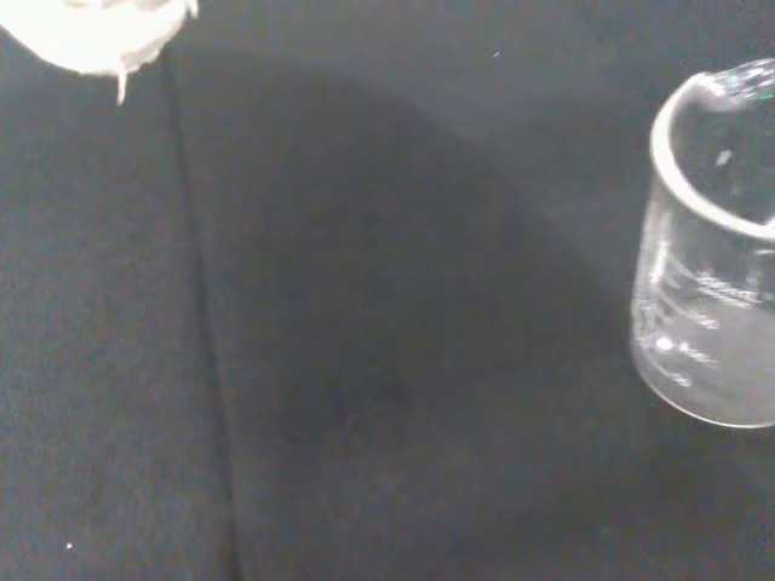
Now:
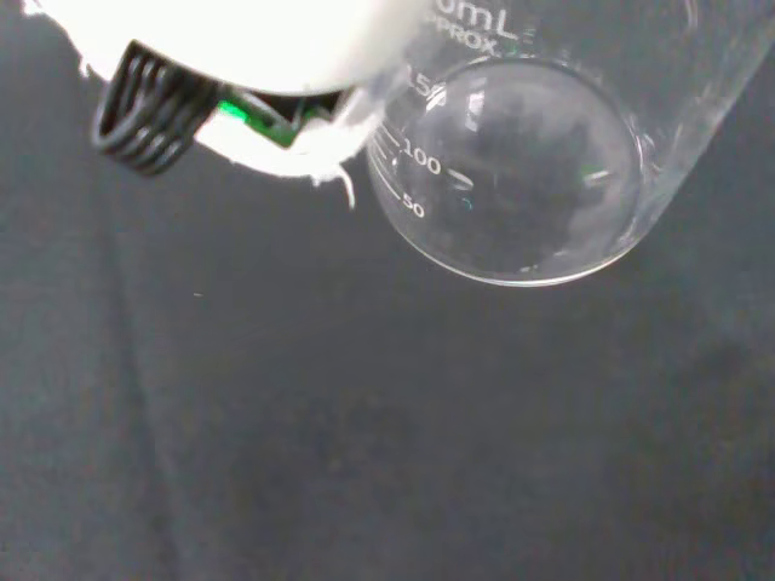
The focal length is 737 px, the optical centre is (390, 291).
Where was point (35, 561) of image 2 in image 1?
[135, 469]
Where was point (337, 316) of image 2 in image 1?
[363, 309]
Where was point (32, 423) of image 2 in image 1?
[134, 370]
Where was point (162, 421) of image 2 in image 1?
[229, 377]
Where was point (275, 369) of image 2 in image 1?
[313, 346]
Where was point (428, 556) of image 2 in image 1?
[412, 490]
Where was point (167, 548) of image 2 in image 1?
[229, 468]
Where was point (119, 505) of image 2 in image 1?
[196, 435]
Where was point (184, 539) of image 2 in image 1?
[241, 463]
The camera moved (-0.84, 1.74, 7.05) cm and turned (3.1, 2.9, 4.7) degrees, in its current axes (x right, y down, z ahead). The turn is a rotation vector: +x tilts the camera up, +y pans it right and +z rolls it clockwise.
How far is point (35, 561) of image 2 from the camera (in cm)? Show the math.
Same point in image 1: (135, 469)
Lens distortion: small
Corrected for the turn = (135, 469) rotated by (-3.1, -2.9, -4.7) degrees = (106, 538)
Shift in x = 106 - 35 = 71 px
Pixels from centre = 106 - 390 = -284 px
Depth = (focal length × move right - pixels from centre × move ahead) / shift = (737 × (-0.84) - (-284) × 7.05) / 71 = (-619.08 - (-2002.2)) / 71 = 1383.12 / 71 = 19.5 cm
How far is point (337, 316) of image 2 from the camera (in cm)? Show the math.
Same point in image 1: (363, 309)
Lens distortion: small
Corrected for the turn = (363, 309) rotated by (-3.1, -2.9, -4.7) degrees = (329, 353)
Shift in y = 353 - 316 = 37 px
Pixels from centre = 353 - 291 = 62 px
Depth = (focal length × move down - pixels from centre × move ahead) / shift = (737 × 1.74 - 62 × 7.05) / 37 = (1282.38 - 437.1) / 37 = 845.28 / 37 = 22.8 cm
